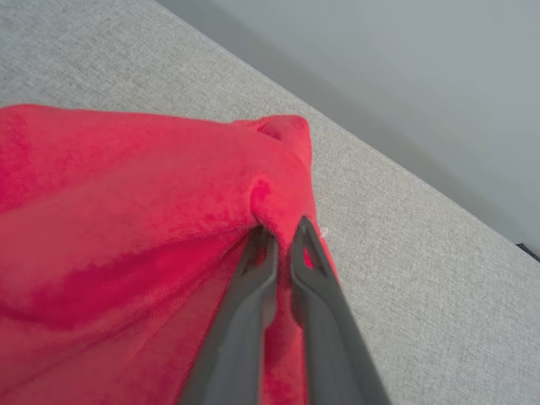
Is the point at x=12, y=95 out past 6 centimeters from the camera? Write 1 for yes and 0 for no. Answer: 1
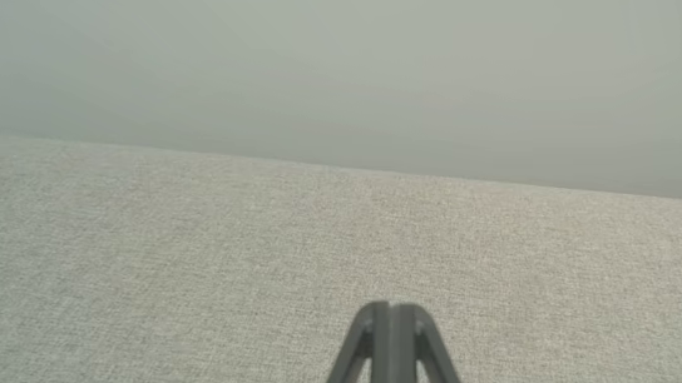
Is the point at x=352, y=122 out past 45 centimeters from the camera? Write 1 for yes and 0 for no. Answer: 1
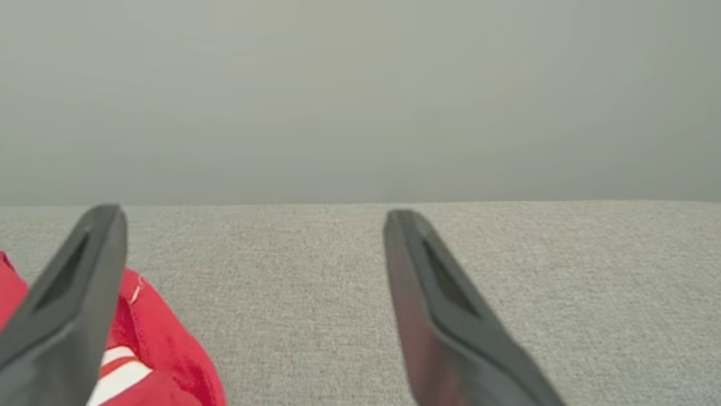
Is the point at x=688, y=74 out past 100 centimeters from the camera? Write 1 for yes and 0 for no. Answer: 0
